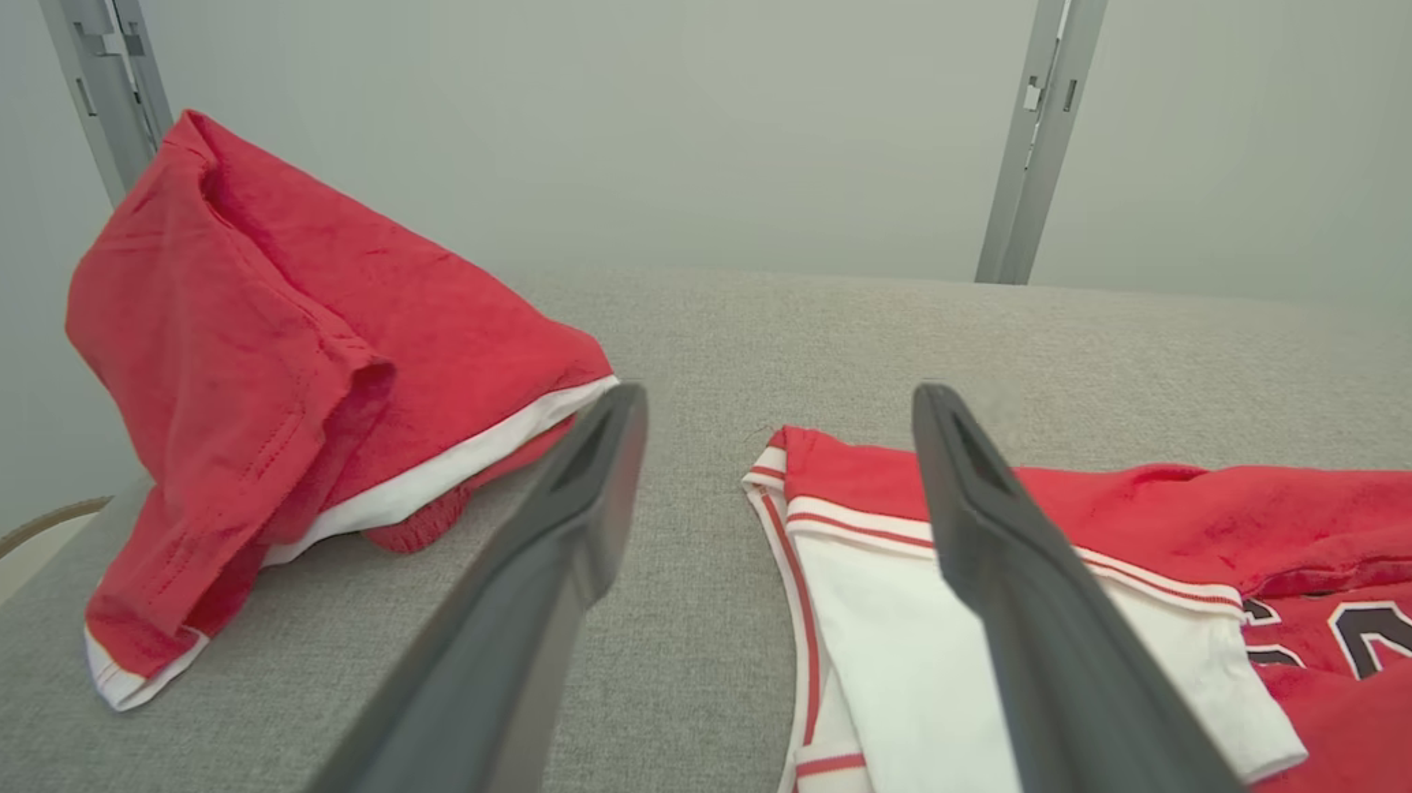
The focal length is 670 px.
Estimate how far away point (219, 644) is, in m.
0.23
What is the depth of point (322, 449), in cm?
22.5
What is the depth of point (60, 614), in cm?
24.3
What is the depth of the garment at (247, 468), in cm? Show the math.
Real size ≈ 19.3 cm
Endpoints: (99, 688), (408, 232)
Apparent size = sqrt((408 - 99)^2 + (688 - 232)^2) = 551 px
Depth = focal length * real size / apparent size = 670 * 19.3 / 551 = 23.5 cm
